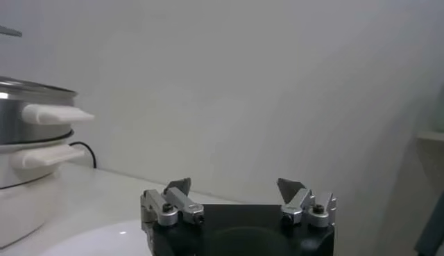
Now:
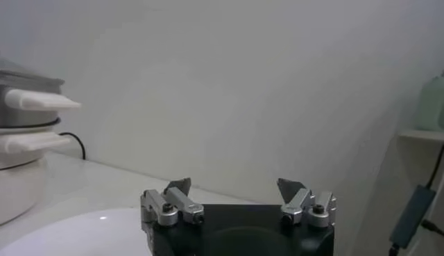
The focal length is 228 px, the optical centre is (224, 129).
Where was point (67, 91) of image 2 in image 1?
[77, 100]
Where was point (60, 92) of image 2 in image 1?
[73, 104]
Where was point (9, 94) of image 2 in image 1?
[25, 110]
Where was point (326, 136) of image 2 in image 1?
[340, 140]
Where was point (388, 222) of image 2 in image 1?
[408, 228]
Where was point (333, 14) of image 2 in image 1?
[344, 15]
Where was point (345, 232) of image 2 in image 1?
[362, 239]
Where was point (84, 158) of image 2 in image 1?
[95, 167]
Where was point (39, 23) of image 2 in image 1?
[49, 33]
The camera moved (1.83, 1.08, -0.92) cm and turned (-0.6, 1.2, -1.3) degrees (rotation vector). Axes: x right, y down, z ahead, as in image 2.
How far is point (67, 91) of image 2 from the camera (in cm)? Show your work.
Same point in image 1: (77, 100)
Lens distortion: small
Corrected for the turn = (77, 100) rotated by (0.6, -1.2, 1.3) degrees = (71, 94)
Shift in x = 71 - 67 = 4 px, too small to triangulate
Estimated depth ≈ 67.3 cm
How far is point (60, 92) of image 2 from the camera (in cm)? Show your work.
Same point in image 1: (73, 104)
Lens distortion: small
Corrected for the turn = (73, 104) rotated by (0.6, -1.2, 1.3) degrees = (66, 98)
Shift in x = 66 - 60 = 6 px, too small to triangulate
Estimated depth ≈ 37.6 cm
